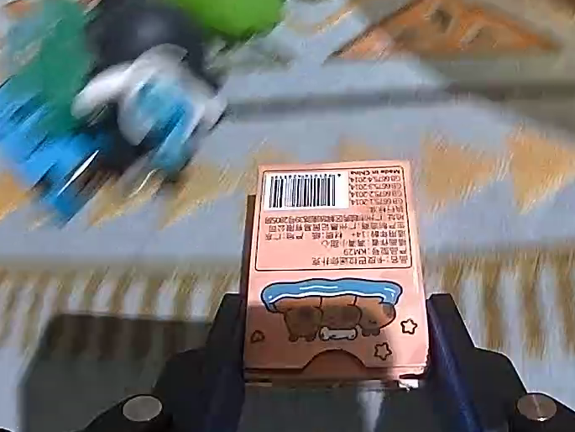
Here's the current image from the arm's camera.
Is the small pink box @ x=331, y=262's width under 3 centimeters? Answer in JSON.
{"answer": false}
